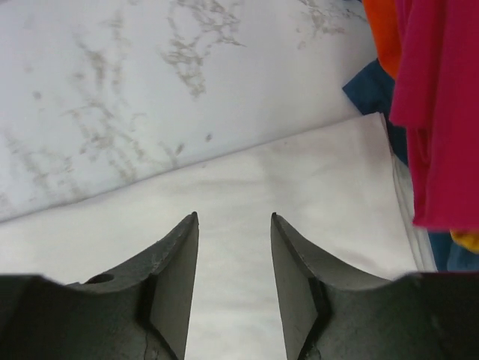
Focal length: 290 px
[request] The white cloth at [325, 178] sits on which side of the fingers, left or right?
A) left B) right
[reply] B)
[request] How much farther forward along the tool axis is the white cloth at [325, 178] than the fingertips?
A) 128 mm B) 61 mm
[reply] B)
